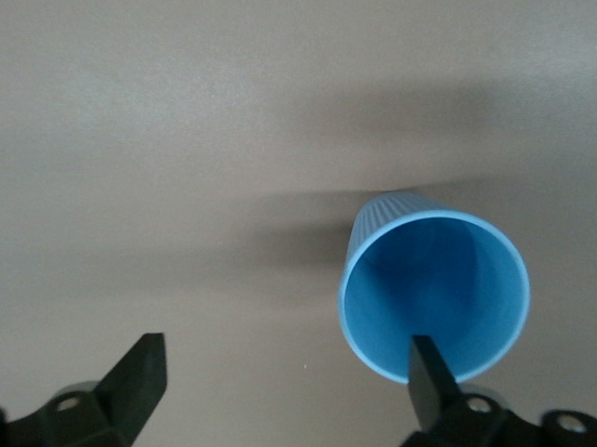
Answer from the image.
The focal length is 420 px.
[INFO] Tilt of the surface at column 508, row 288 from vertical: 3°
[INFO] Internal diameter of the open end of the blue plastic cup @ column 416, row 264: 7 cm
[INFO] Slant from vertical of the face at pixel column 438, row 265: 11°
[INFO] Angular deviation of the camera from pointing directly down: 16°
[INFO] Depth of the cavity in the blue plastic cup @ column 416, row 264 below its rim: 11 cm
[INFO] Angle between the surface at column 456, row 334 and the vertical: 1°
